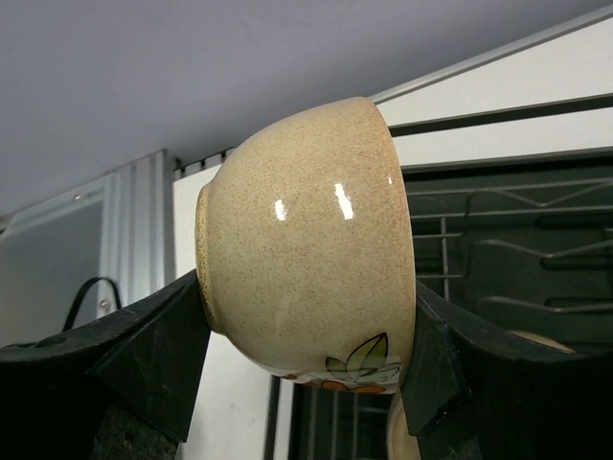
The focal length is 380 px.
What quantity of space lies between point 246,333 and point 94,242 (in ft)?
1.41

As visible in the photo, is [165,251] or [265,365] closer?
[265,365]

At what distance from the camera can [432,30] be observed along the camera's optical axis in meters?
0.38

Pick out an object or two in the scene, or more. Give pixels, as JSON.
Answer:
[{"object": "dark wire dish rack", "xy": [517, 240]}]

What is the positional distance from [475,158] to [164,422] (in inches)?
12.69

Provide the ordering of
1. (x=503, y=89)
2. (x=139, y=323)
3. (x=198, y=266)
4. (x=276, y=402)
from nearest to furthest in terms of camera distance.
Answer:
(x=139, y=323)
(x=198, y=266)
(x=276, y=402)
(x=503, y=89)

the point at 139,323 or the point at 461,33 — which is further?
the point at 461,33

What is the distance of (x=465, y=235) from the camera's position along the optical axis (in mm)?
291

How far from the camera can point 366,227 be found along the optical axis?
99 mm

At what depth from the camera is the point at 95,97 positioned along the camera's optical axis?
0.39 meters

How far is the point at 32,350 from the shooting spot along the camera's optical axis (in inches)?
2.67

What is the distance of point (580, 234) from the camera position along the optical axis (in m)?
0.26

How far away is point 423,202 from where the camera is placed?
0.31 metres

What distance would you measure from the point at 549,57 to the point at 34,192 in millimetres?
633

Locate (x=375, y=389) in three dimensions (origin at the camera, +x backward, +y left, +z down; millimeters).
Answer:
(-125, -21, 54)

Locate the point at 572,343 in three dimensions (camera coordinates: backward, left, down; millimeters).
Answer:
(-249, -172, 77)

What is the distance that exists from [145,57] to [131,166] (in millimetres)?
170

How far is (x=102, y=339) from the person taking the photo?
0.251 feet
